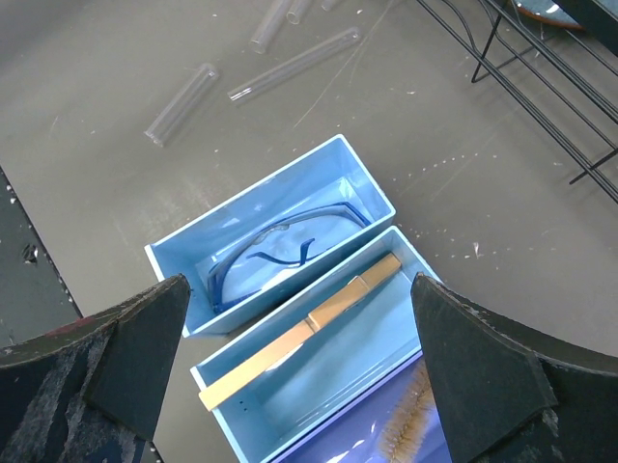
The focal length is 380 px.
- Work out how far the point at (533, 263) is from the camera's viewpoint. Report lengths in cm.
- roughly 30.7 centimetres
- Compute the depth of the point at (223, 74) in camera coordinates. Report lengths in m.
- roughly 0.396 metres
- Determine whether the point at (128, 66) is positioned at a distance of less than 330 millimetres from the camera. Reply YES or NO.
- NO
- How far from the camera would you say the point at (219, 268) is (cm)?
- roughly 33.5 centimetres
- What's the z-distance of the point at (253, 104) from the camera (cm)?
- roughly 38.1 centimetres
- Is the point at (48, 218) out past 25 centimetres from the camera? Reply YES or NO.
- YES
